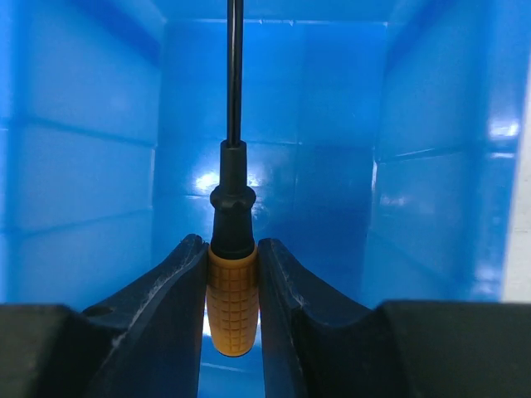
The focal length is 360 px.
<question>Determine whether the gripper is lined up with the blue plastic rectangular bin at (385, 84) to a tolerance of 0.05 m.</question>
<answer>No.</answer>
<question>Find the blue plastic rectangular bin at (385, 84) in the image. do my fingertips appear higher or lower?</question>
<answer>Lower.</answer>
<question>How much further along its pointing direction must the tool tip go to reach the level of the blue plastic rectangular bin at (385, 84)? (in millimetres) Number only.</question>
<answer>86</answer>
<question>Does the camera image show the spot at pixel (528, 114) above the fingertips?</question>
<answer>Yes.</answer>
